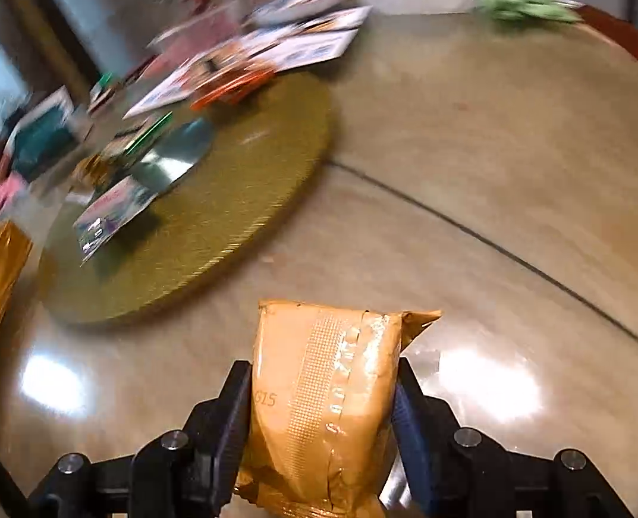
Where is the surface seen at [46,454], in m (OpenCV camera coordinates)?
(-0.200, 0.139, 0.184)

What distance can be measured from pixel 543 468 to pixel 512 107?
262mm

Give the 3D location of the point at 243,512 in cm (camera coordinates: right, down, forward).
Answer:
(-3.5, 11.5, 13.5)

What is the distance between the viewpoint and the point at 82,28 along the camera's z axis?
1.394 metres

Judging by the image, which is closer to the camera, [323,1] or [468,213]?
[468,213]

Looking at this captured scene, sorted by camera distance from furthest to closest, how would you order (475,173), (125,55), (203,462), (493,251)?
(125,55), (475,173), (493,251), (203,462)

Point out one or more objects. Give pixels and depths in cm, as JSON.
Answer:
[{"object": "orange snack packet", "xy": [324, 407], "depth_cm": 9.7}, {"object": "gold turntable", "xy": [253, 181], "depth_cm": 24.8}]

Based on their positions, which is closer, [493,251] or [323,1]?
[493,251]

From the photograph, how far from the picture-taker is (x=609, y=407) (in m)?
0.110

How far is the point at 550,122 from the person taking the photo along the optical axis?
21.8 cm

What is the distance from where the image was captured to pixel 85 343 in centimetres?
23.6

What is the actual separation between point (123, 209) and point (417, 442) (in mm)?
247

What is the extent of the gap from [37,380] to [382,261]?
294 mm

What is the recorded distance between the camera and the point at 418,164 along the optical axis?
0.760 feet

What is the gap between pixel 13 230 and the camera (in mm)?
279

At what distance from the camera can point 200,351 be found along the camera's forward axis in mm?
199

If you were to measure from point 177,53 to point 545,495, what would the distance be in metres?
0.678

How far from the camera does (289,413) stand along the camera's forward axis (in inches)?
3.87
